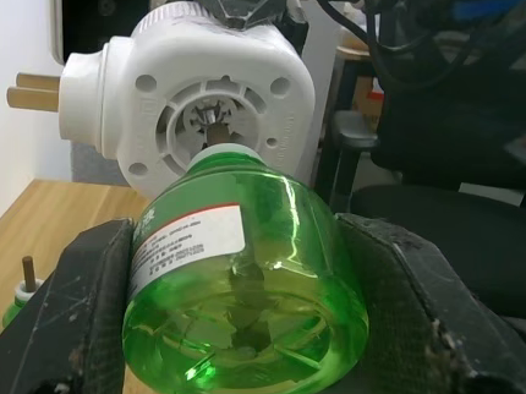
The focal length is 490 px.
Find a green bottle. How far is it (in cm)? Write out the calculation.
Position in the image: (246, 315)
Opposite edges: (133, 265), (359, 292)
Span in pixels = √((359 − 133)² + (292 − 265)²) = 228 px
Actual span ≈ 3.8 cm
Distance from the camera = focal length × actual span / span in pixels = 490 × 3.8 / 228 = 8.2 cm
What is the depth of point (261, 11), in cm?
13.4
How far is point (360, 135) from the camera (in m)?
0.928
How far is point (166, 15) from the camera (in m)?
0.138
